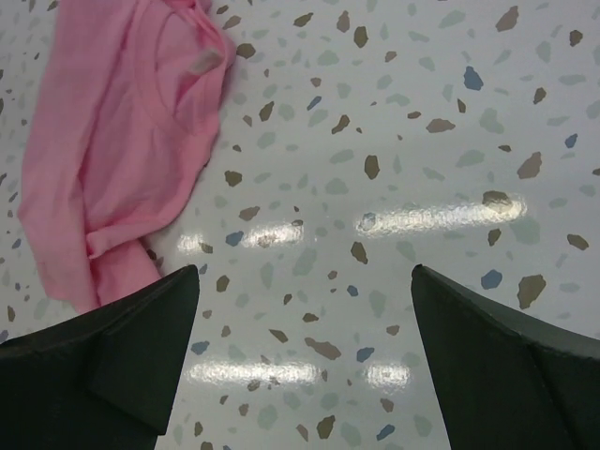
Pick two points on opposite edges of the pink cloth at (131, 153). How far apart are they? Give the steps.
True size: about 16.2 cm
Endpoints: (31, 130), (200, 169)
Size in pixels = sqrt((200 - 31)^2 + (169 - 130)^2) = 173 px
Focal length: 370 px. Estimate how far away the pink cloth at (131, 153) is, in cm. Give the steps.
Distance = focal length * true size / size in pixels = 370 * 16.2 / 173 = 34.6 cm
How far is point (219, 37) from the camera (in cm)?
34.3
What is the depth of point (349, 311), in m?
0.293
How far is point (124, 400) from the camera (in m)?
0.089
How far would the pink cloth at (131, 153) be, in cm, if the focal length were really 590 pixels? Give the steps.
Distance = focal length * true size / size in pixels = 590 * 16.2 / 173 = 55.2 cm
